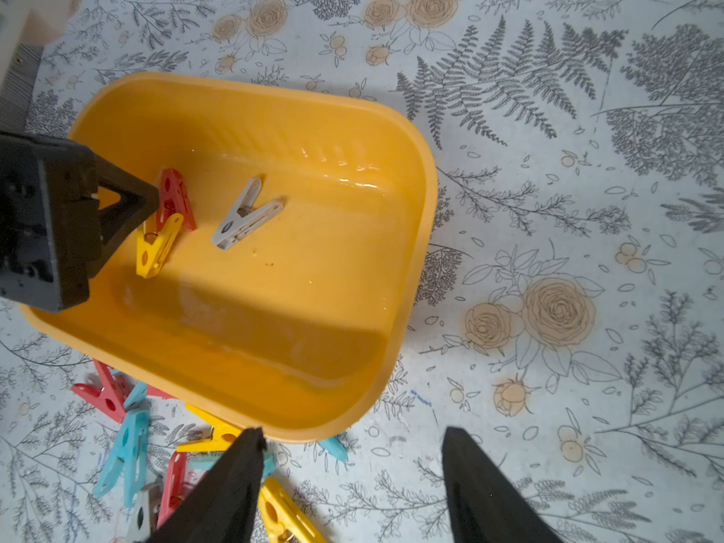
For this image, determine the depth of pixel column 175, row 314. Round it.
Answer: 23 centimetres
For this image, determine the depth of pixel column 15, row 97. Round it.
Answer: 30 centimetres
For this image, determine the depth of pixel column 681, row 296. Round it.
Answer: 18 centimetres
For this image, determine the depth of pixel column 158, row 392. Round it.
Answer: 21 centimetres
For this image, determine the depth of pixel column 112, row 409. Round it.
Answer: 21 centimetres
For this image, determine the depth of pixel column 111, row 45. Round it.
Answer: 31 centimetres
